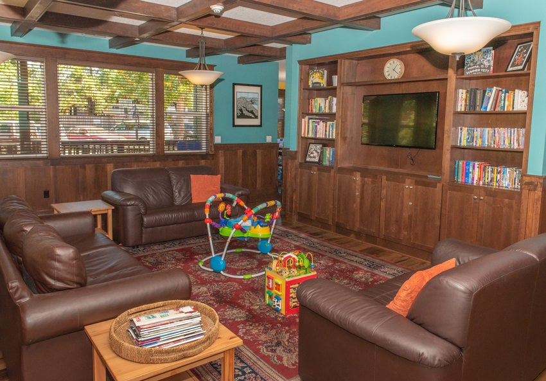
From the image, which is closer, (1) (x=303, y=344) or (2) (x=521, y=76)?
(1) (x=303, y=344)

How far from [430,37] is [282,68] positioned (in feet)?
24.3

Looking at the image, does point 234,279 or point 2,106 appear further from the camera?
point 2,106

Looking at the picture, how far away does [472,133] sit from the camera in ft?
15.3

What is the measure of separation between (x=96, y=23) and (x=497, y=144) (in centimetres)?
479

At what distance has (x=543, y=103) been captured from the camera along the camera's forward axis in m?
4.02

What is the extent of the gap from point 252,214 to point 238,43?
121 inches

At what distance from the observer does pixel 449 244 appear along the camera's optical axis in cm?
316

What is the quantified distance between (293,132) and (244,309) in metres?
3.78

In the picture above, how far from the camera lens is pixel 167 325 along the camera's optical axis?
6.84 feet

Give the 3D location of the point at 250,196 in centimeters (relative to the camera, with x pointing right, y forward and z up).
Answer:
(-41, 838, -12)

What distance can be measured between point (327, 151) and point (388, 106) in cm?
110

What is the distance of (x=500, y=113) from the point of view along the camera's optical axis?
450 cm

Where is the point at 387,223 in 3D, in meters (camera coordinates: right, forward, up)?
(1.38, 5.45, -0.40)

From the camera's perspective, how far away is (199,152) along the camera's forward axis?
793 centimetres

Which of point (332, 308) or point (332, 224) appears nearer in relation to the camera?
point (332, 308)

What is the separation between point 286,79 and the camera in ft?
22.9

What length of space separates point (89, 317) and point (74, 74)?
5.16 metres

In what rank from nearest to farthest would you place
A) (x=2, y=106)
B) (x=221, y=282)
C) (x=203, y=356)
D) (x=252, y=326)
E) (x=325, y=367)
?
(x=203, y=356), (x=325, y=367), (x=252, y=326), (x=221, y=282), (x=2, y=106)

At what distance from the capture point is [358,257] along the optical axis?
5.11m

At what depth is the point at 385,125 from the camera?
18.9ft

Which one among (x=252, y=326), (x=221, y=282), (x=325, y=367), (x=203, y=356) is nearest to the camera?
(x=203, y=356)

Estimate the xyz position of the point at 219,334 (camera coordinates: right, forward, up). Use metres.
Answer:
(-0.26, 2.19, -0.70)
